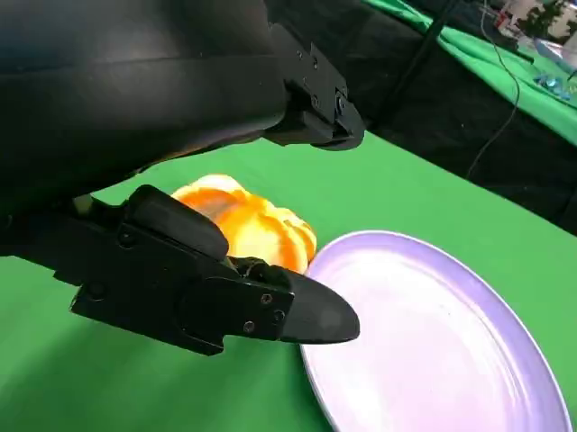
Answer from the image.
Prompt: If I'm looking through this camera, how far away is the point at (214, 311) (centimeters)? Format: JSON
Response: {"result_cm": 9.4}

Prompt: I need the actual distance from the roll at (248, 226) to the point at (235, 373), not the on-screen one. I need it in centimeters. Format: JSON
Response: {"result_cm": 8.7}

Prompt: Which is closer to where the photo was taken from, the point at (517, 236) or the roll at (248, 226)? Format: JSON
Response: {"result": "roll at (248, 226)"}

